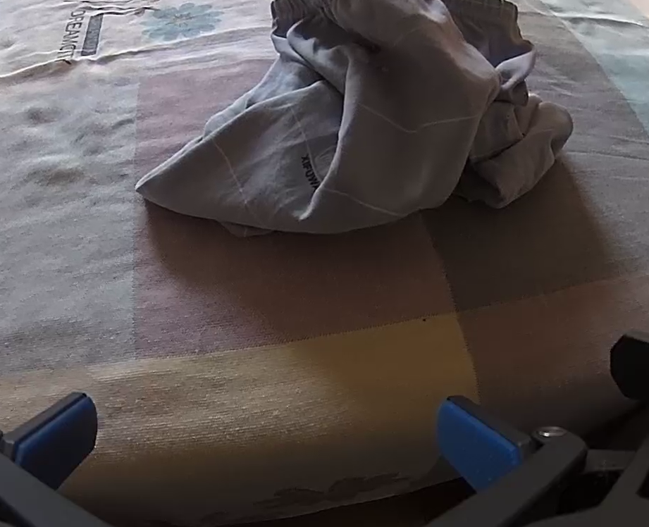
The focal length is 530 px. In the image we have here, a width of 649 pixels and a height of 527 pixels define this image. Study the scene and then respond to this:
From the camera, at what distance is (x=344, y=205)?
25.4cm

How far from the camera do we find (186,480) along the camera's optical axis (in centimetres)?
23.6

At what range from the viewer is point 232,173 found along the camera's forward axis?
0.274m

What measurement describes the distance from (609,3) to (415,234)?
0.478m

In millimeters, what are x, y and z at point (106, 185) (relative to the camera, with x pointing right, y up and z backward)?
(-138, 51, -312)

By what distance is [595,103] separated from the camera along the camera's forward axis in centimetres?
39.8

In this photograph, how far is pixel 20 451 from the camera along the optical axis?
0.091 meters

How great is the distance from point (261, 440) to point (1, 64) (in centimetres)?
39.5

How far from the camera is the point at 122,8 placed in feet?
1.438

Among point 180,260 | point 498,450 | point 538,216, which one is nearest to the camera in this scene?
point 498,450

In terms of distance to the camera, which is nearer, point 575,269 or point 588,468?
point 588,468

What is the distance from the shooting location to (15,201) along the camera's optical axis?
0.302 m

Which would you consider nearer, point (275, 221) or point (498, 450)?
point (498, 450)

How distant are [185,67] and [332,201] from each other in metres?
0.213

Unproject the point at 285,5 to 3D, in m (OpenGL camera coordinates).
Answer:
(-0.022, 0.162, -0.302)

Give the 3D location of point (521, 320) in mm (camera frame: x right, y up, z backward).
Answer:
(112, -32, -282)

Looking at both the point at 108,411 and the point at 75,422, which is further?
the point at 108,411

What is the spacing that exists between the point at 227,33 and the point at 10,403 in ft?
1.098

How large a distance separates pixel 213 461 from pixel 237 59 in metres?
0.300

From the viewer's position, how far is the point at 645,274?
0.305 m

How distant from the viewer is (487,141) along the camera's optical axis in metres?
0.298

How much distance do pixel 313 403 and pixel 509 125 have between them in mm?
196

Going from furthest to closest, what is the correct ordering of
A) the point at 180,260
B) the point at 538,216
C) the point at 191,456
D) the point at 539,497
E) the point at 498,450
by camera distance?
the point at 538,216, the point at 180,260, the point at 191,456, the point at 498,450, the point at 539,497
